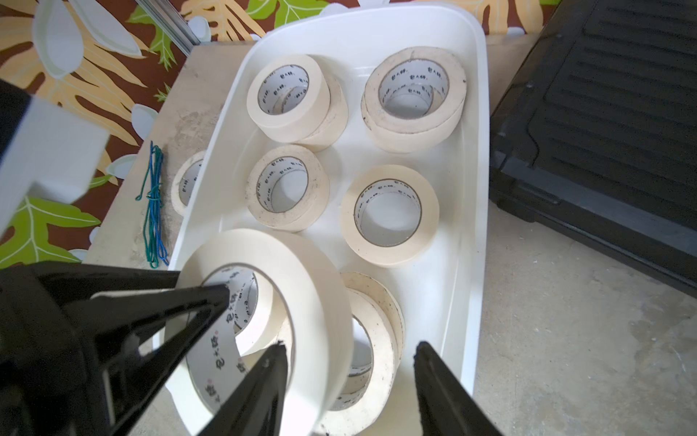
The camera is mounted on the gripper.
Where do I need to move, side to side and up and down, to be pointing at the shallow white plastic storage box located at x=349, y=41? Give it in cm. Answer: 0.1 cm right, 14.3 cm up.
Which way, and how far, should the hand shift sideways to be centered on the art tape roll located at x=386, y=179? Give it in cm. Answer: 4.6 cm right.
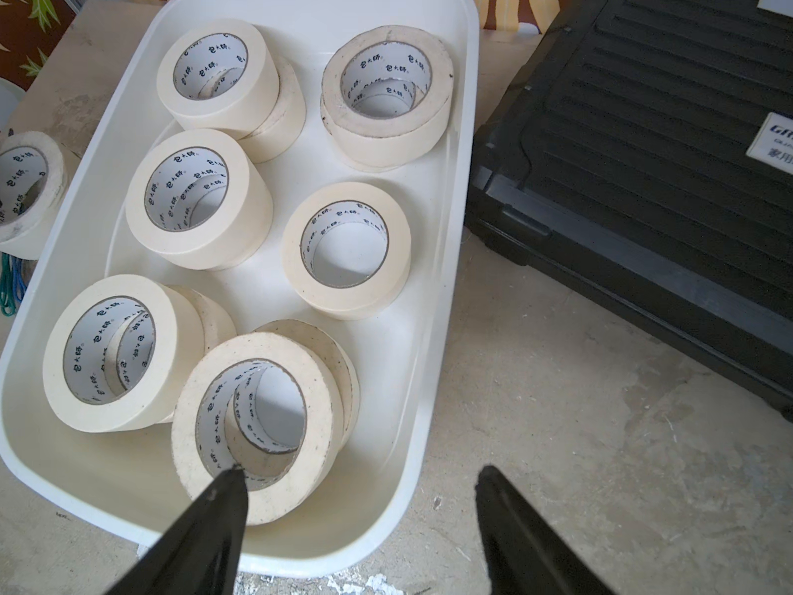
Where do I need to move, side to side and up and down, to be pointing at the art tape roll located at x=26, y=168? Give it in cm. Answer: 33.8 cm left, 4.6 cm up.
Which way, and how far, should the hand shift sideways to be centered on the top roll located at x=389, y=73? Give it in cm. Answer: 3.1 cm right.
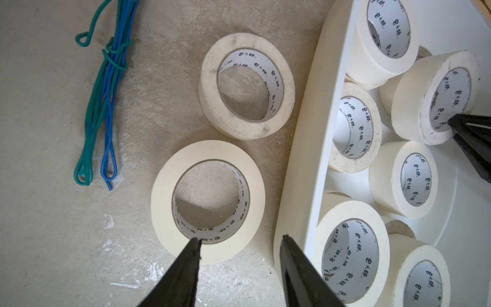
Where do I need to move, side to side and up and down, to be pointing at the top roll located at x=386, y=43? Give it in cm. Answer: 21.0 cm right, 10.6 cm up.
Which way, and how far, should the hand shift sideways to be centered on the art tape roll located at x=225, y=239? Give it in cm. Answer: 1.8 cm left.
